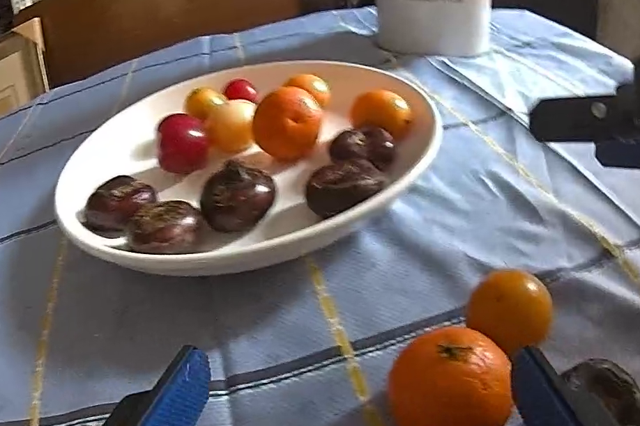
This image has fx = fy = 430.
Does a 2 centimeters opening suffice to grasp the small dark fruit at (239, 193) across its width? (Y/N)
N

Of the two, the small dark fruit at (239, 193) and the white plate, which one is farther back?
the white plate

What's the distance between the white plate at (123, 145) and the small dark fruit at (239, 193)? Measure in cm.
15.6 centimeters

